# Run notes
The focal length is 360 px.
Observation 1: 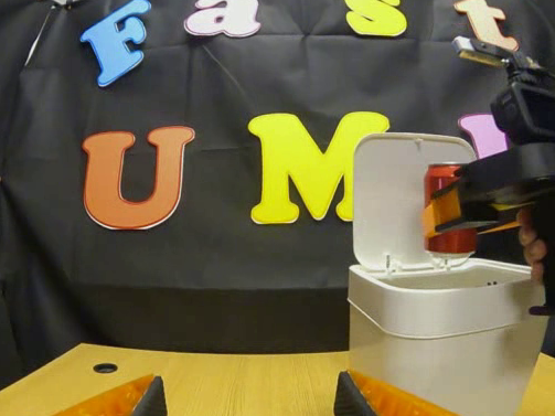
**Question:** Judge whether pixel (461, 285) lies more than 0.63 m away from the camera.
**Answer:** nope

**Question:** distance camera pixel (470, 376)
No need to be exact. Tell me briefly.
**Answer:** The camera sees pixel (470, 376) at a depth of 0.24 m.

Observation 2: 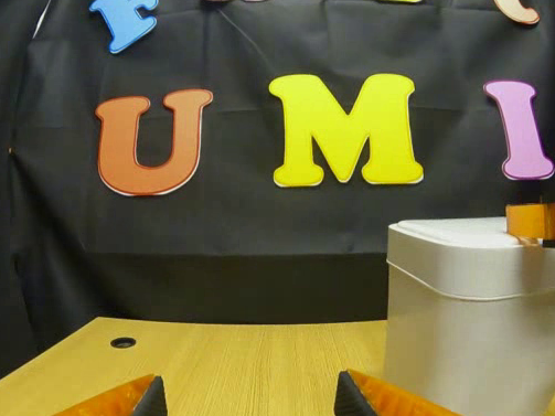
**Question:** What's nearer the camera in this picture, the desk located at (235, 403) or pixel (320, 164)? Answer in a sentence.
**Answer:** Weighing the desk located at (235, 403) against pixel (320, 164) for camera distance, the nearer is the desk located at (235, 403).

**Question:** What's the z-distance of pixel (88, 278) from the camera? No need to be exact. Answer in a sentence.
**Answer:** From the viewpoint of this photo, pixel (88, 278) is 0.73 m away.

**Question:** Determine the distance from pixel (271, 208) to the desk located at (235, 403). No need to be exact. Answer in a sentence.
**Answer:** The 3D distance between pixel (271, 208) and the desk located at (235, 403) comes to 0.45 m.

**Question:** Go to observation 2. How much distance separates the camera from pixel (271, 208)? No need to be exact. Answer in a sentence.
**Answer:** The estimated depth of pixel (271, 208) from the camera is 0.74 m.

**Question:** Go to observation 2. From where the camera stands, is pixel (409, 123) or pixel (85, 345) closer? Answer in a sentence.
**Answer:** Between pixel (409, 123) and pixel (85, 345), the lens is nearest to pixel (85, 345).

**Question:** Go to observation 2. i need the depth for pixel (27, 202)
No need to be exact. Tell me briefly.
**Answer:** The camera is separated from pixel (27, 202) by 0.72 m.

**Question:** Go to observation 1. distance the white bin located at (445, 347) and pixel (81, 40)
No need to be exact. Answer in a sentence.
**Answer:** In the real scene, the white bin located at (445, 347) and pixel (81, 40) are separated by 1.17 m, point to point.

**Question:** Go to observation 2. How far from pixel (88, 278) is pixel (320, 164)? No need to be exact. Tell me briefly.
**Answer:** Between pixel (320, 164) and pixel (88, 278), the distance is 0.61 m.

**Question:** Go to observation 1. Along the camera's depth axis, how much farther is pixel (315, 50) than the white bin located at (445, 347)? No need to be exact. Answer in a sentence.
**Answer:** With the white bin located at (445, 347) set to zero depth, pixel (315, 50) sits at 0.63 m.

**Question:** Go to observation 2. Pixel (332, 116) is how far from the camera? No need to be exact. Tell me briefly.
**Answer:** The camera sees pixel (332, 116) at a depth of 0.76 m.

